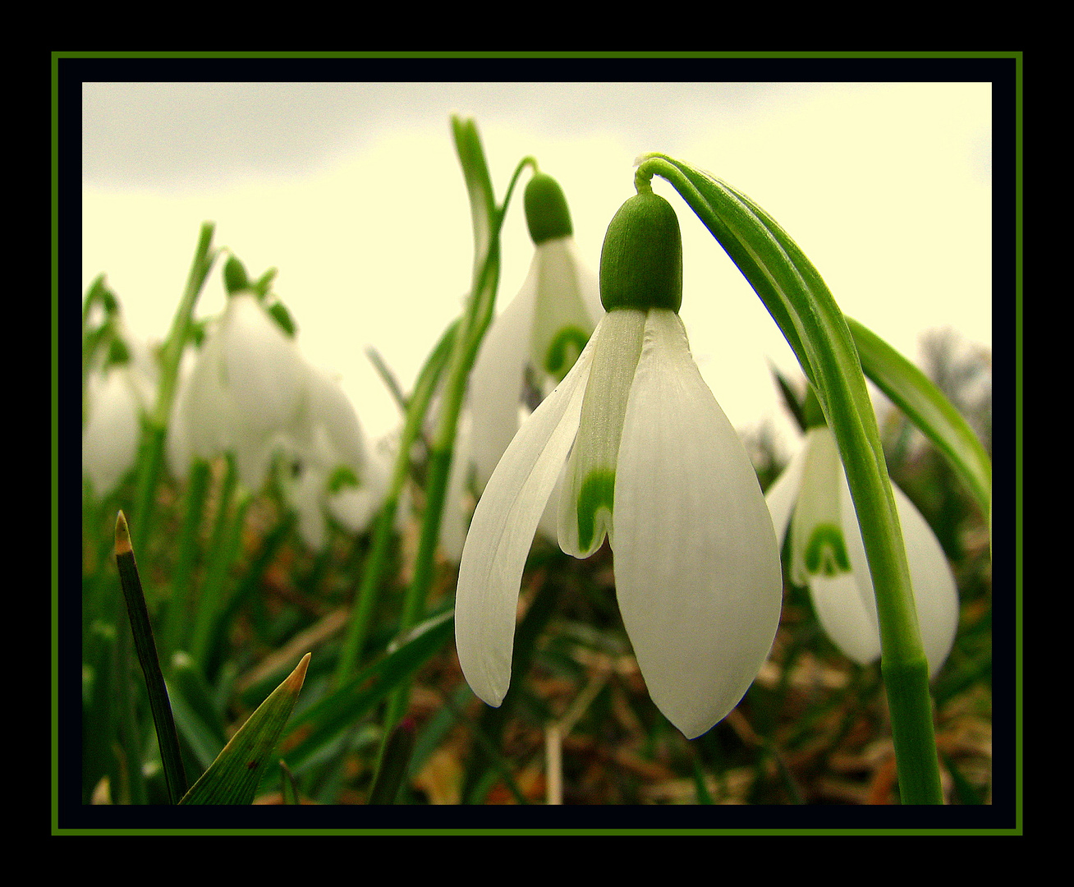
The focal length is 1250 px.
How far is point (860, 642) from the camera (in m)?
0.10
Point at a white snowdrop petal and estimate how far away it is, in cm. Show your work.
Pixel: (690, 541)
Opposite edges: (663, 313), (712, 725)
Span in the image = √((712 − 663)² + (725 − 313)²) = 415 px
Actual span ≈ 2.1 cm
Depth = focal length × actual span ÷ span in the image = 1250 × 2.1 ÷ 415 = 6.3 cm
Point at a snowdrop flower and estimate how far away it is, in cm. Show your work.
Pixel: (635, 498)
Opposite edges: (623, 206), (687, 734)
Span in the image = √((687 − 623)² + (734 − 206)²) = 532 px
Actual span ≈ 2.7 cm
Depth = focal length × actual span ÷ span in the image = 1250 × 2.7 ÷ 532 = 6.3 cm
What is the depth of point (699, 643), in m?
0.06
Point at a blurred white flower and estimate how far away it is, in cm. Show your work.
Pixel: (524, 350)
Opposite edges: (453, 556), (563, 195)
Span in the image = √((563 − 453)² + (556 − 195)²) = 377 px
Actual span ≈ 3.2 cm
Depth = focal length × actual span ÷ span in the image = 1250 × 3.2 ÷ 377 = 10.6 cm
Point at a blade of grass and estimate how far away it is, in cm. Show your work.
Pixel: (149, 664)
Opposite edges: (121, 512), (178, 799)
Span in the image = √((178 − 121)² + (799 − 512)²) = 293 px
Actual span ≈ 1.7 cm
Depth = focal length × actual span ÷ span in the image = 1250 × 1.7 ÷ 293 = 7.3 cm
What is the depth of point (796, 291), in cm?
6.4
